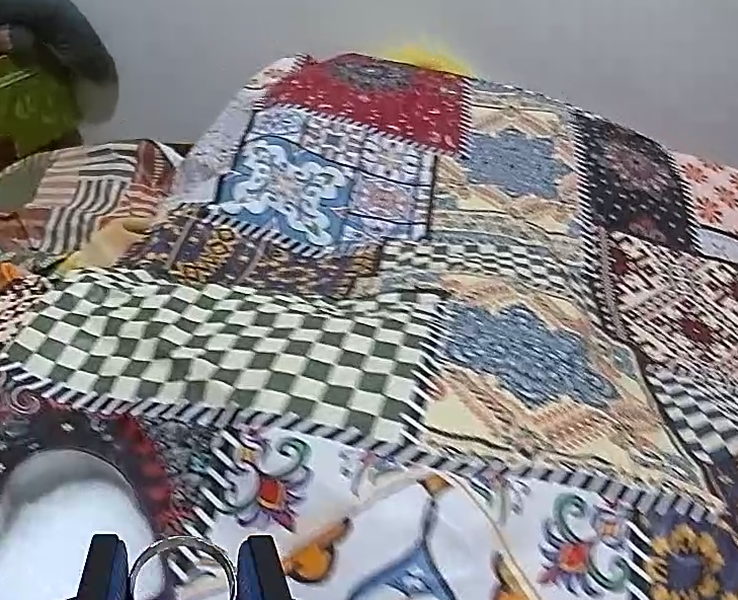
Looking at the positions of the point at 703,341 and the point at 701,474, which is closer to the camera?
the point at 701,474

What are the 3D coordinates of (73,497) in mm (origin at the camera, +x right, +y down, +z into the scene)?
(-126, 85, 239)

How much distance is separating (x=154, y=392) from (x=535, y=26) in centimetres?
133.5

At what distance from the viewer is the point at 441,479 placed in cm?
26.7

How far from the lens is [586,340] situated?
1.432 feet

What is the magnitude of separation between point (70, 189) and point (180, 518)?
92.2 centimetres

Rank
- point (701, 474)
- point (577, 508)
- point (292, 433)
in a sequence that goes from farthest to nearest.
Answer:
point (701, 474)
point (292, 433)
point (577, 508)

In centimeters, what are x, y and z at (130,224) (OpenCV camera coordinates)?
(-26.7, -9.1, 67.6)

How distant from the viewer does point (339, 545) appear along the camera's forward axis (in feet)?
0.803

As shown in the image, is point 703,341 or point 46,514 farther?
point 703,341

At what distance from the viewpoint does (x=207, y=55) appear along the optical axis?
1.544 metres

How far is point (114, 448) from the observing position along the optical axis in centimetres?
29.2

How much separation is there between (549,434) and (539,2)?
1.281 m

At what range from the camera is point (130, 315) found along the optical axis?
364 mm

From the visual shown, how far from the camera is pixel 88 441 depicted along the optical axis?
29.5cm

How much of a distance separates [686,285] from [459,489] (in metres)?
0.462

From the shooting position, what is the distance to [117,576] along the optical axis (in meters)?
0.093

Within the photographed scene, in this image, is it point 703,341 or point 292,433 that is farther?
point 703,341

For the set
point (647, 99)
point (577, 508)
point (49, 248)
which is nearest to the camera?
point (577, 508)

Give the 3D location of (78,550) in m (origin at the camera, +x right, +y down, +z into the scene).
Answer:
(-0.114, 0.101, 0.217)

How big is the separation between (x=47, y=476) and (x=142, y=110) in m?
1.635

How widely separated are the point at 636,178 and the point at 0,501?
2.331ft

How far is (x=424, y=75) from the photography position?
807mm
